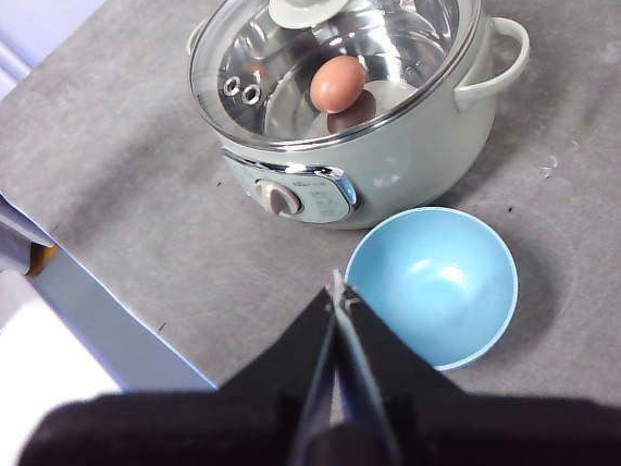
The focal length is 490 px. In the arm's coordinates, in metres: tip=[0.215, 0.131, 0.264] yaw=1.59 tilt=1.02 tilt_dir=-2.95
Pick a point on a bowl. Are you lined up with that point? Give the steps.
Bowl: at (432, 283)
Going straight down, the gripper lands at: (435, 457)
Error right in the picture ≈ 0.012 m
Error up in the picture ≈ 0.121 m
Picture right, in the arm's axes = (cos(yaw), sin(yaw)) = (cos(1.59), sin(1.59)) = (-0.019, 1.000)
Picture up, in the arm's axes = (-sin(yaw), cos(yaw)) = (-1.000, -0.019)
Move = error right * picture right + error up * picture up = 0.012 * (-0.019, 1.000) + 0.121 * (-1.000, -0.019) = (-0.121, 0.010) m
Target = tip + move = (0.215, 0.131) + (-0.121, 0.010) = (0.094, 0.141) m
Length of the move = sqrt((-0.121)^2 + 0.010^2) = 0.121 m
Lined up (within 0.02 m)? 0.121 >= 0.02, so no
